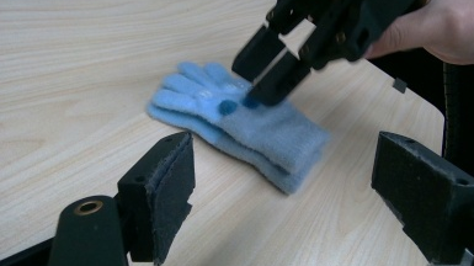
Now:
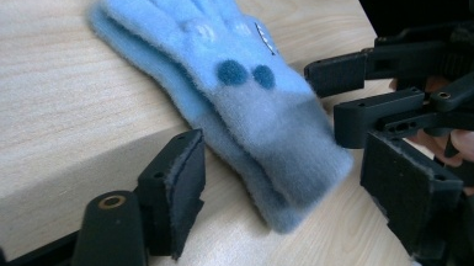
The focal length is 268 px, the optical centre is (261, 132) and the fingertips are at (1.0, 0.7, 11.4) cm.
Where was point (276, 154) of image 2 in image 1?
[266, 142]
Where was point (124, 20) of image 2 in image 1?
[164, 104]
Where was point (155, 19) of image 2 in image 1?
[179, 98]
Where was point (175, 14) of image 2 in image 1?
[188, 92]
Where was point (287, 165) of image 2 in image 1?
[274, 146]
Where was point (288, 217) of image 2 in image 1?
[291, 179]
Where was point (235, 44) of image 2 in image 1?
[225, 92]
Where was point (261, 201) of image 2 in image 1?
[271, 175]
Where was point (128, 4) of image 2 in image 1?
[164, 97]
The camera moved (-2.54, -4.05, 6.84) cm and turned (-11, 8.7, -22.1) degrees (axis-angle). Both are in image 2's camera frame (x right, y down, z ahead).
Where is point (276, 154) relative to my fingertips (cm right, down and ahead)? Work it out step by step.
In image 1: (266, 142)
Lens distortion: small
Without the rotation = (266, 142) rotated by (11, -8.7, 22.1) degrees = (232, 85)
Disparity in y = 85 - 154 = -69 px
Pixels from centre = 85 - 132 = -47 px
Depth = (focal length * move down - pixels from centre * move ahead) / disparity = (268 * (-4.05) - (-47) * 6.84) / (-69) = (-1085.4 - (-321.48)) / (-69) = -763.92 / (-69) = 11.1 cm
Right of the camera = (x - centre x) * depth / focal length = (276 - 261) * 11.1 / 268 = 0.6 cm
Down from the camera = (y - centre y) * depth / focal length = (154 - 132) * 11.1 / 268 = 0.9 cm
Offset = (right, down, depth) - fingertips = (0.6, 0.9, 11.1) - (1.0, 0.7, 11.4) = (-0.4, 0.2, -0.3) cm
Between the fingers? yes
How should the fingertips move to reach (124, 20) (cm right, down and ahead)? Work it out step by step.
In image 1: (164, 104)
Lens distortion: small
Without the rotation = (164, 104) rotated by (11, -8.7, 22.1) degrees = (140, 0)
Disparity in y = 0 - 20 = -20 px
Pixels from centre = 0 - 132 = -132 px
Depth = (focal length * move down - pixels from centre * move ahead) / disparity = (268 * (-4.05) - (-132) * 6.84) / (-20) = (-1085.4 - (-902.88)) / (-20) = -182.52 / (-20) = 9.1 cm
Right of the camera = (x - centre x) * depth / focal length = (124 - 261) * 9.1 / 268 = -4.7 cm
Down from the camera = (y - centre y) * depth / focal length = (20 - 132) * 9.1 / 268 = -3.8 cm
Offset = (right, down, depth) - fingertips = (-4.7, -3.8, 9.1) - (1.0, 0.7, 11.4) = (-5.7, -4.5, -2.3) cm
Between the fingers? no
